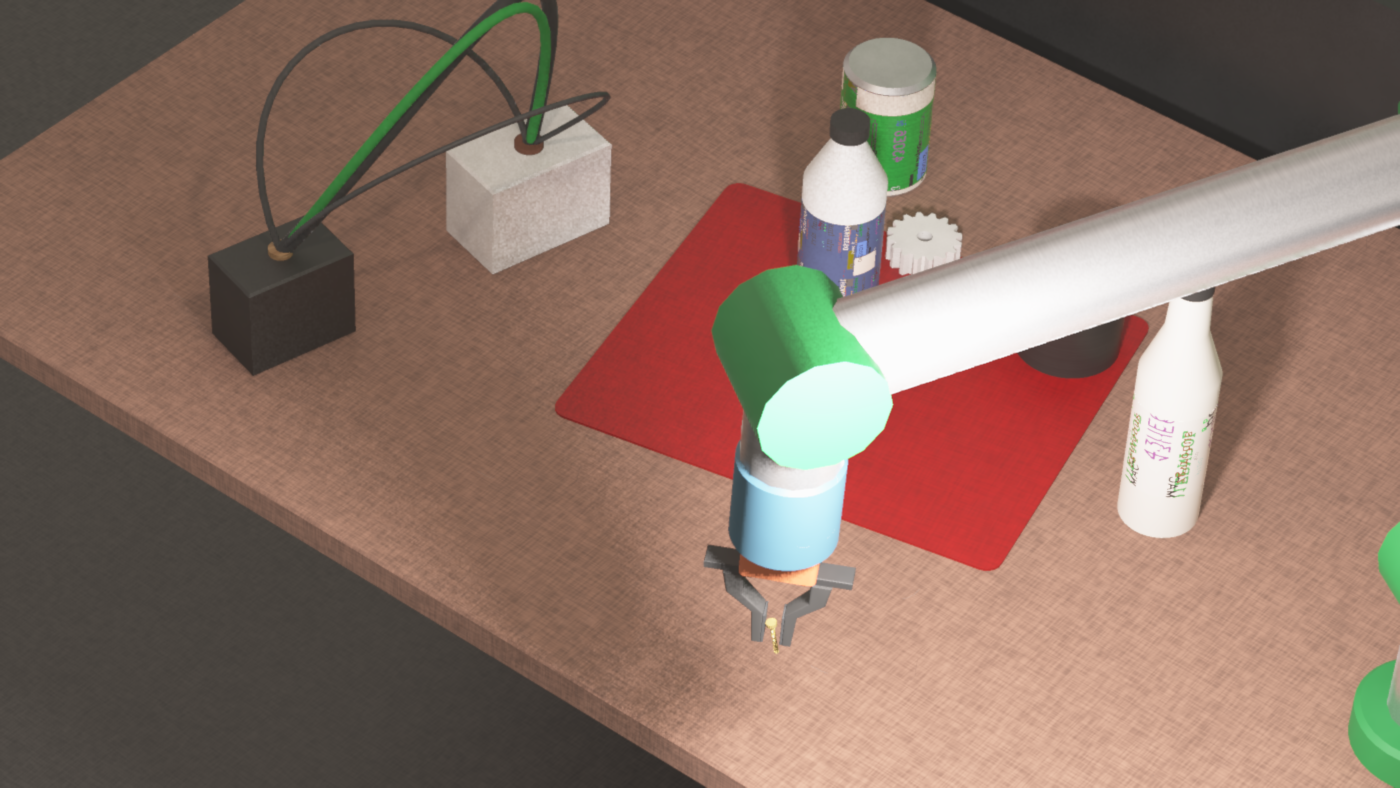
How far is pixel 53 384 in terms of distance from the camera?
2981mm

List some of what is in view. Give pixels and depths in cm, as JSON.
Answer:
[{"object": "can", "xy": [893, 105], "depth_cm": 308.8}]

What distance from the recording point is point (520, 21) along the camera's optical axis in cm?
331.2

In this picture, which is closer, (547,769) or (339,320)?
(339,320)

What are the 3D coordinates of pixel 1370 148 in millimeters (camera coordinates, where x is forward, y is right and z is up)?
(2317, 396, 145)

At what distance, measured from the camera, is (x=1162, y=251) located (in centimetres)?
229.5

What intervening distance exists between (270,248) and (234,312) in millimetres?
55

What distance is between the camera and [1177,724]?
8.969 feet

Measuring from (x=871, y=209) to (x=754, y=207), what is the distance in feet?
0.678

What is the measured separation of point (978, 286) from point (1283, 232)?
18.5cm

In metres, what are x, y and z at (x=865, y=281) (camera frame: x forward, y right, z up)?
(2.995, 0.126, 0.086)

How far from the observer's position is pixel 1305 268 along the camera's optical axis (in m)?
3.109

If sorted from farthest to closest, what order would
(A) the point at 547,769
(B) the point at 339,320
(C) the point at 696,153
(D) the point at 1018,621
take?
(A) the point at 547,769 → (C) the point at 696,153 → (B) the point at 339,320 → (D) the point at 1018,621

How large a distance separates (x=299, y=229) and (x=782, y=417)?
76.0 cm

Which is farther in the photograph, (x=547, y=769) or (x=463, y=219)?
(x=547, y=769)

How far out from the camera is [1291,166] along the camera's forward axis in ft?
7.595

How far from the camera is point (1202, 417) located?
9.187 feet

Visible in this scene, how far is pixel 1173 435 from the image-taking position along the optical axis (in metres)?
2.805
